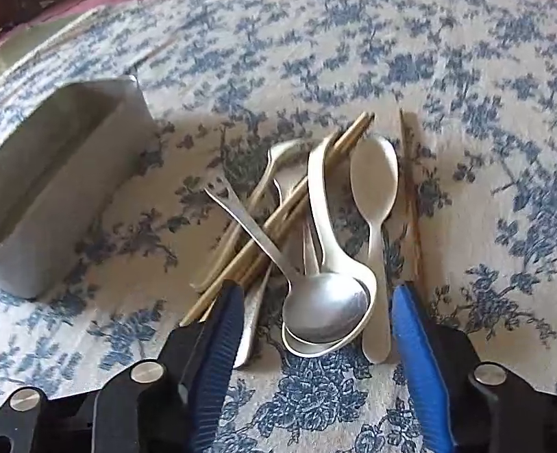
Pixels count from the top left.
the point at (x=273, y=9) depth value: 54.8 centimeters
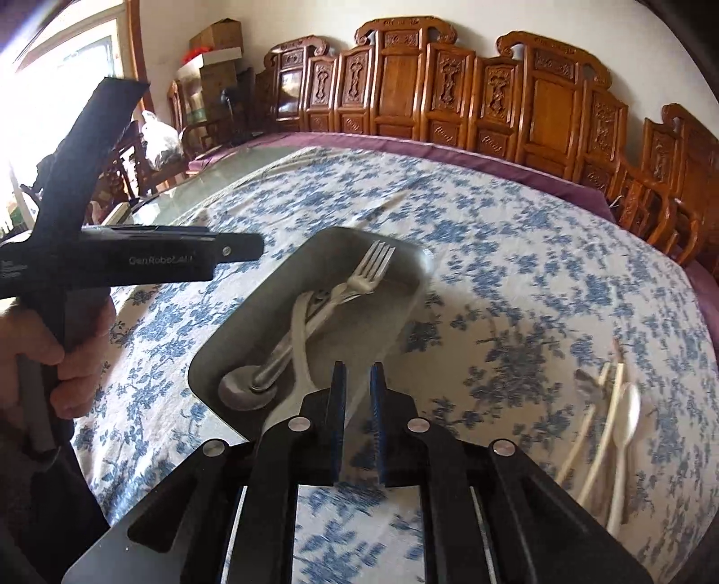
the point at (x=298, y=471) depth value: 6.3 centimeters
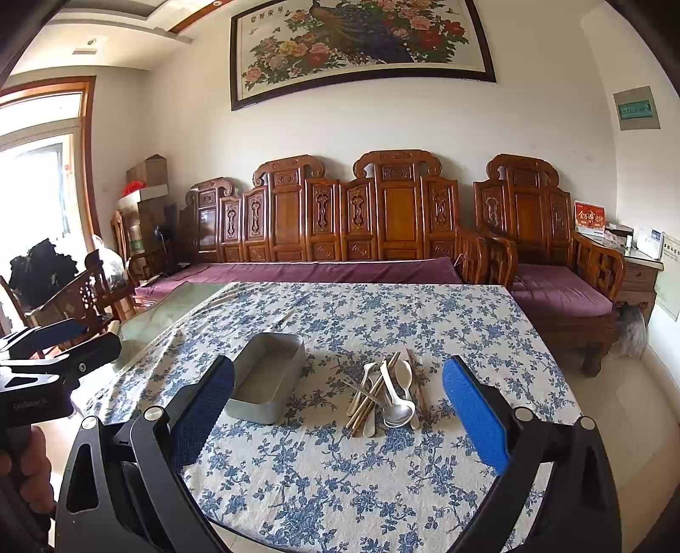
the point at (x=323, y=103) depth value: 137.9 centimeters
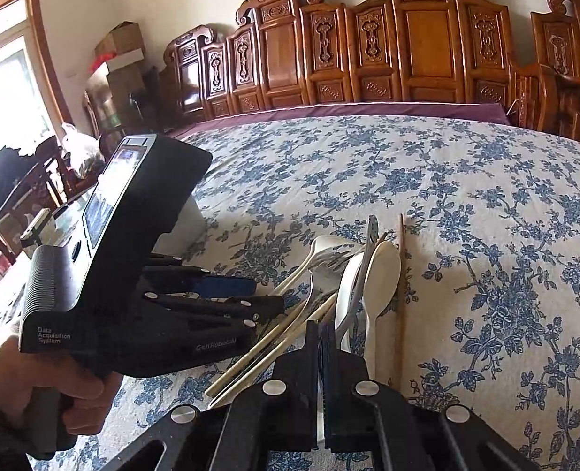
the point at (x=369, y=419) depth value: 6.5 centimeters
